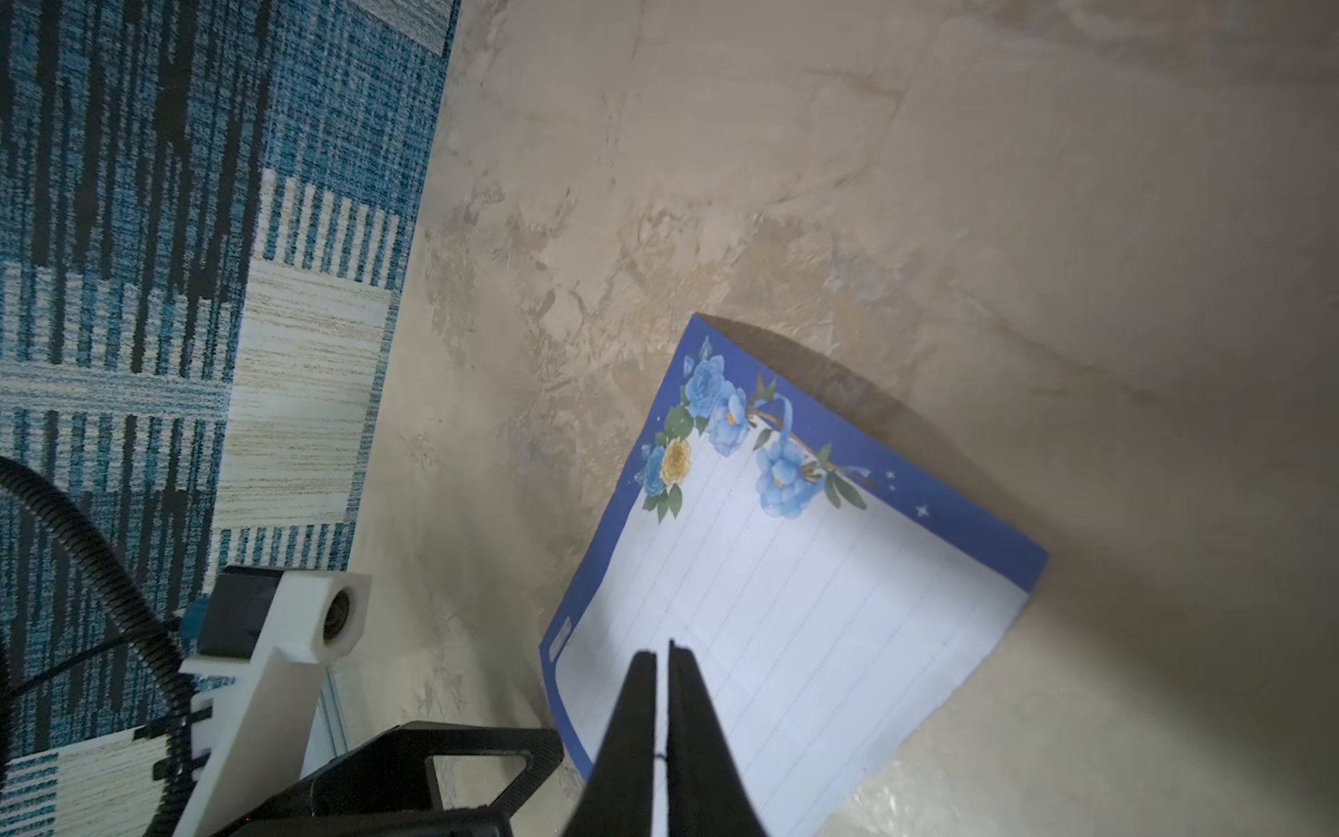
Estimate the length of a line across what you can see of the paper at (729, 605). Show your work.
Actual size ≈ 12.7 cm
Edges: (602, 520), (913, 729)
Size in the image = √((913 − 602)² + (729 − 520)²) = 375 px
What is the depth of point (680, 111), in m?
0.20
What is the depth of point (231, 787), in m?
0.16
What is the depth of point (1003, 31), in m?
0.12
